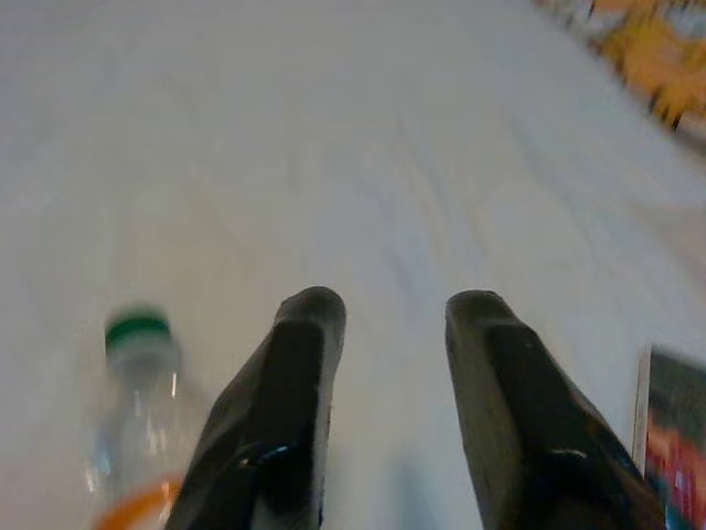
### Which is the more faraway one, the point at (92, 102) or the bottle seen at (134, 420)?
The point at (92, 102).

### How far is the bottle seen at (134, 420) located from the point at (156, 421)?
Roughly 0.8 centimeters.

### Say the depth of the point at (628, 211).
Roughly 32.4 centimeters.

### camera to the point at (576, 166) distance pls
Roughly 35.9 centimeters.

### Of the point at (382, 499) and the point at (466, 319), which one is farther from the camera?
The point at (382, 499).

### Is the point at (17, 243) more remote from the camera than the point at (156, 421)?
Yes.

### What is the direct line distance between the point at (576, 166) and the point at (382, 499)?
Roughly 29.8 centimeters.

